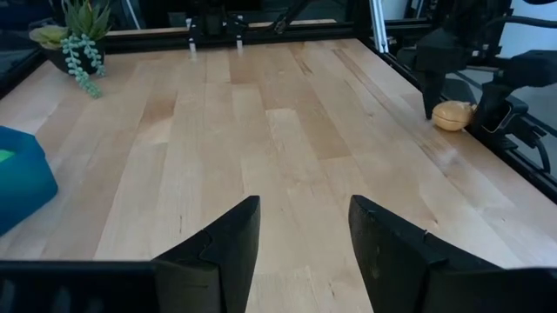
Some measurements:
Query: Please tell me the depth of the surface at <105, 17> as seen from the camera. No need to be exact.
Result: It's roughly 20 inches from the lens.
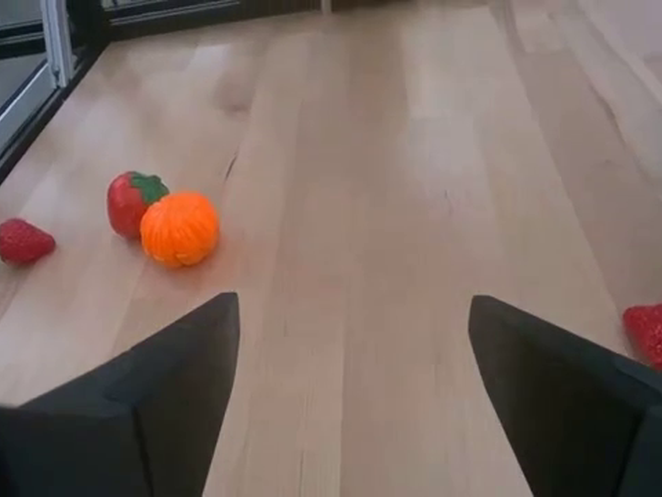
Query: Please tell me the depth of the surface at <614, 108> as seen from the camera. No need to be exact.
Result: It's roughly 13 inches from the lens.
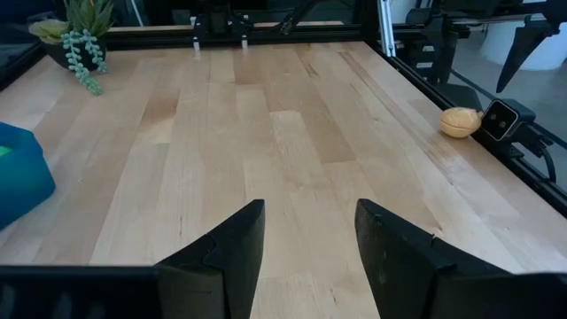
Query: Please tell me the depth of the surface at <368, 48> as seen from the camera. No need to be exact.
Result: It's roughly 26 inches from the lens.
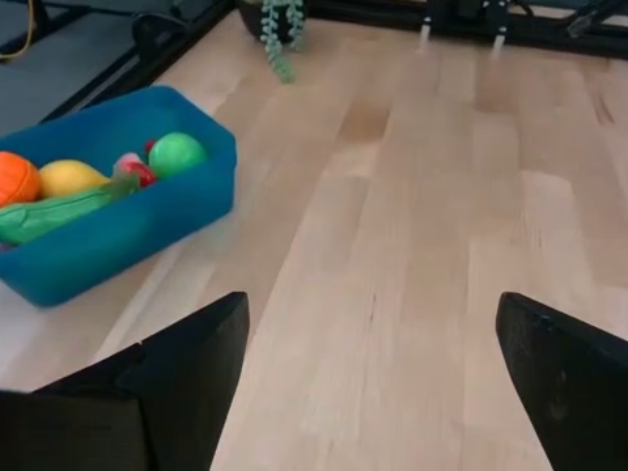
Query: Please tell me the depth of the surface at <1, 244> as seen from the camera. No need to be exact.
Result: It's roughly 11 inches from the lens.
